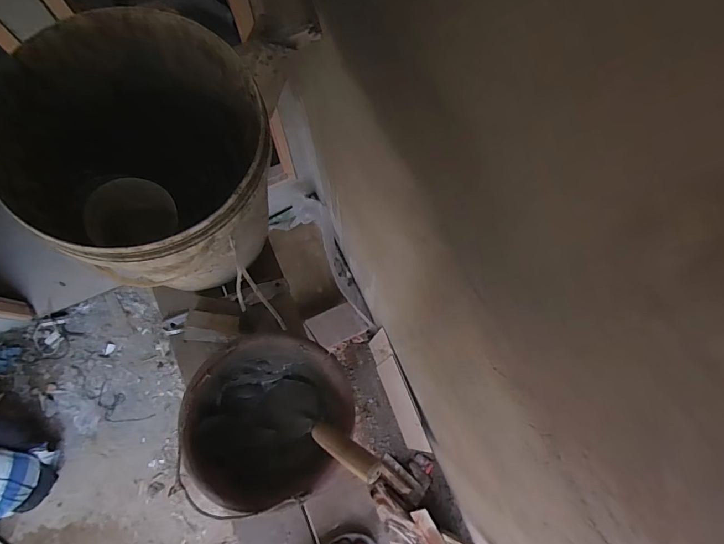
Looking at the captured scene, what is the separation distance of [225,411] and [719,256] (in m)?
0.645

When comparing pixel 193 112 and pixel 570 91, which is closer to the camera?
pixel 570 91

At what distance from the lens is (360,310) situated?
2.630 meters

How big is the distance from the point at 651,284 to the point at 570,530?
698 mm

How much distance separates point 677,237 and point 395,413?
2534 millimetres

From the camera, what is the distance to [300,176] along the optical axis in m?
2.570

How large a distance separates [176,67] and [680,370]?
2.357 ft

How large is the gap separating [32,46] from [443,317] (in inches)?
35.99

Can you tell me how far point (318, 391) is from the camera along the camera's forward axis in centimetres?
72.8

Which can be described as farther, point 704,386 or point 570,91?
point 570,91

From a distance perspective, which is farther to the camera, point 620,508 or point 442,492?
point 442,492

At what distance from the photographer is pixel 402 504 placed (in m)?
2.437

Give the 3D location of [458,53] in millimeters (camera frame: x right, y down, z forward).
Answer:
(134, -303, 588)

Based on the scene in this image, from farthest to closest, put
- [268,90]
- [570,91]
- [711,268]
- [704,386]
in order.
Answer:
[268,90] > [570,91] > [704,386] > [711,268]

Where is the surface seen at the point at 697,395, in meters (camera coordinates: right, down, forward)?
(0.283, 0.104, 0.370)

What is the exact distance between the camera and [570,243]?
17.63 inches

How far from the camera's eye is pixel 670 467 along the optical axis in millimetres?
454

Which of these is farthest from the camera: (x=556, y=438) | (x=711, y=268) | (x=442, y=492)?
(x=442, y=492)

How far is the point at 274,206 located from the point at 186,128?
2.201 meters

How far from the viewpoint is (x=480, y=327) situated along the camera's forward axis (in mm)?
820

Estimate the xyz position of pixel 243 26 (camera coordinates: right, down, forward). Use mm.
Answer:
(-423, -876, 1482)

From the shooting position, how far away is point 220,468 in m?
0.665

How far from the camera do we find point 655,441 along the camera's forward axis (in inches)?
18.07
